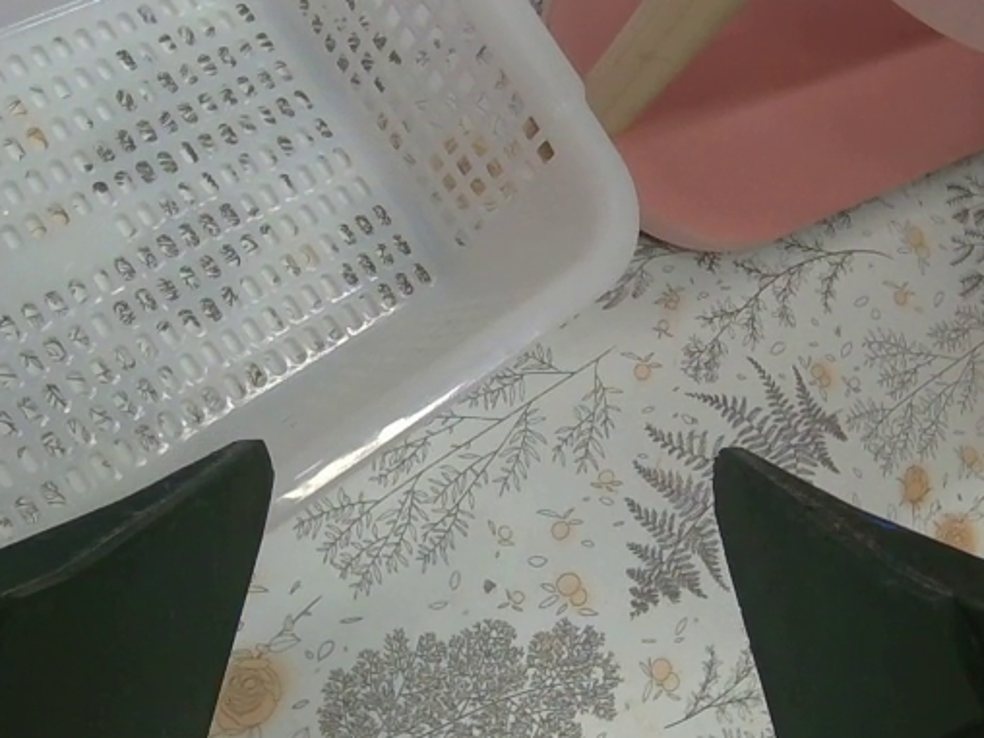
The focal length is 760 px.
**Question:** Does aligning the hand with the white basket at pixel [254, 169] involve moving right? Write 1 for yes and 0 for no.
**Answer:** 0

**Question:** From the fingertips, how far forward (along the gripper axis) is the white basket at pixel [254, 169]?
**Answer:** 0.198 metres

